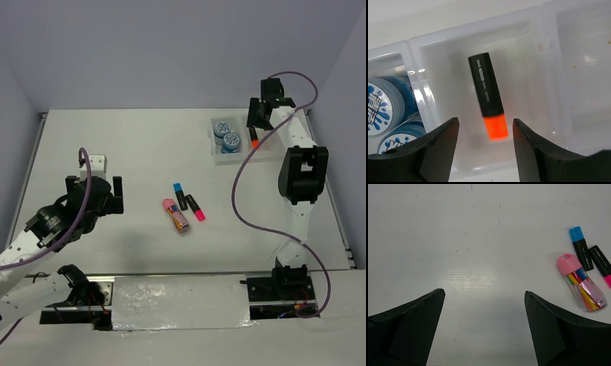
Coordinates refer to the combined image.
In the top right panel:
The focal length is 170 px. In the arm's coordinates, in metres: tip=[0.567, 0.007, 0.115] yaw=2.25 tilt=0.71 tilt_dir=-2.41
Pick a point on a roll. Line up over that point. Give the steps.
Roll: pixel (371, 108)
Where the gripper would land: (490, 103)
Error right in the picture ≈ -0.120 m
Error up in the picture ≈ 0.008 m, after correcting for the viewing angle (in raw pixels, the point is below the landing spot)
Picture right, in the arm's axes = (cos(yaw), sin(yaw)) = (cos(2.25), sin(2.25)) = (-0.628, 0.778)
Picture up, in the arm's axes = (-sin(yaw), cos(yaw)) = (-0.778, -0.628)
Move = error right · picture right + error up · picture up = -0.120 · (-0.628, 0.778) + 0.008 · (-0.778, -0.628) = (0.069, -0.098) m
New position = tip + move = (0.567, 0.007) + (0.069, -0.098) = (0.636, -0.091) m
Length of the move = √(0.069² + (-0.098)²) = 0.120 m
Already lined up (within 0.02 m)? 0.120 ≥ 0.02, so no
